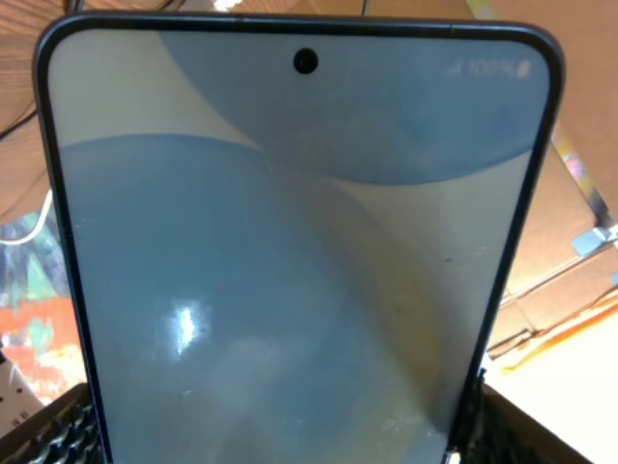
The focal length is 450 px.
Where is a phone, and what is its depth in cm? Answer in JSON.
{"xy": [294, 158], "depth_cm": 6.8}
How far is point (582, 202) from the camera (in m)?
0.831
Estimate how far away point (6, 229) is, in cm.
73.8
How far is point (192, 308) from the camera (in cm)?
7.9
